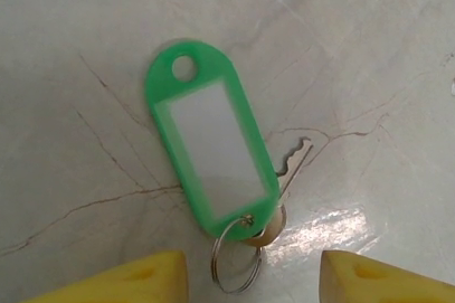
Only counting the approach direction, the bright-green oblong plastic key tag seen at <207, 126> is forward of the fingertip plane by 1 inch.
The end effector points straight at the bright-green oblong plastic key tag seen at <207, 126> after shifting 0 inches to the left and 1 inch up.
